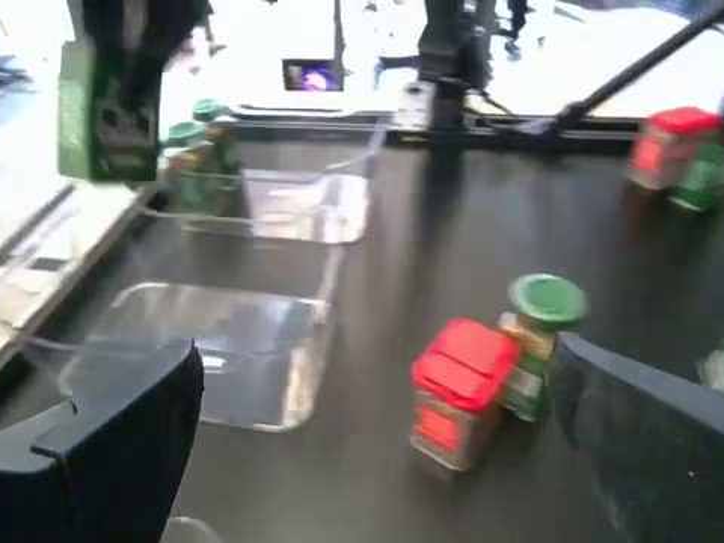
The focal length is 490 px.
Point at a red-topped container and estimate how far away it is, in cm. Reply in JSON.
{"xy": [465, 364], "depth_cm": 30.6}
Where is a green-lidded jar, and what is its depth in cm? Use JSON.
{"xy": [548, 300], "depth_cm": 30.8}
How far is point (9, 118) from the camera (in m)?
3.073
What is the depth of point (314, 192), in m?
0.626
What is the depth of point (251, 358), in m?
0.428
